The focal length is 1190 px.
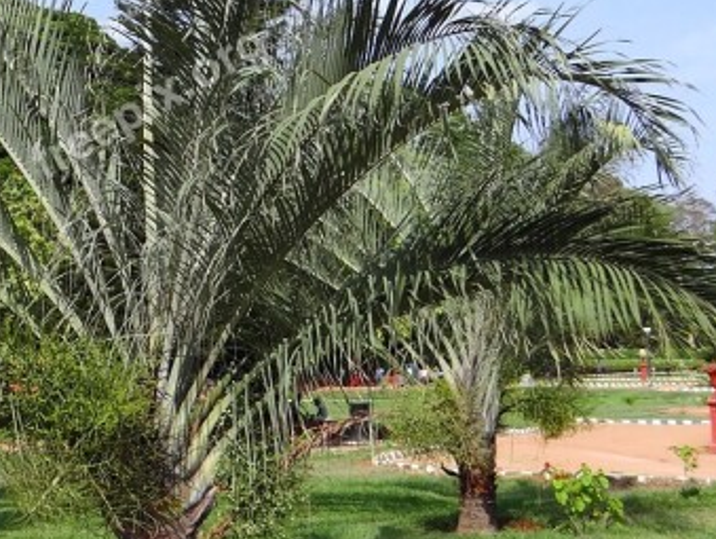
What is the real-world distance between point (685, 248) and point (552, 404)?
7.64 m

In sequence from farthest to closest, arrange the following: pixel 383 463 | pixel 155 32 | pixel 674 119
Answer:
1. pixel 383 463
2. pixel 155 32
3. pixel 674 119

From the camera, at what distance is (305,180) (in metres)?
4.90

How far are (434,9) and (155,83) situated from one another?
150 centimetres

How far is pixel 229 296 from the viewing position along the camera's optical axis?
544 centimetres

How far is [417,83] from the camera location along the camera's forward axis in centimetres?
463

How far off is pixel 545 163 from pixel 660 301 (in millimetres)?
1940

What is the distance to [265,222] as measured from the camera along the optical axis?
5111mm

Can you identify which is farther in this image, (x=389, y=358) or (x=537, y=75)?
(x=389, y=358)

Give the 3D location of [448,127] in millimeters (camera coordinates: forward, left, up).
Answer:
(6018, -450, 714)

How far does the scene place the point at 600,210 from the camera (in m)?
4.89

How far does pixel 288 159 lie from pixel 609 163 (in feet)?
8.93

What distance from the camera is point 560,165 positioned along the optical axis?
647 centimetres

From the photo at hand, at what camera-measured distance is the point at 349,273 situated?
5.85m

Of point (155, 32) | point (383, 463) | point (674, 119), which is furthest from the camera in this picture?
point (383, 463)

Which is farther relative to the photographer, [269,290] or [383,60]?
[269,290]

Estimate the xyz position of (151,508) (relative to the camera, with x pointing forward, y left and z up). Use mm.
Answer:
(5330, 929, -1067)

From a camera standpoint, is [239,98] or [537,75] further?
[239,98]

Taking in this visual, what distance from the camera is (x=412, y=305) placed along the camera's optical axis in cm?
517

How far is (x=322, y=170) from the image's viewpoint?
482 cm

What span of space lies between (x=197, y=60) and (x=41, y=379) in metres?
1.56

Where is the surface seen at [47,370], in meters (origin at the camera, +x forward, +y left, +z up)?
(4.95, 1.31, -0.43)

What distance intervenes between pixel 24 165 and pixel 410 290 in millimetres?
1924
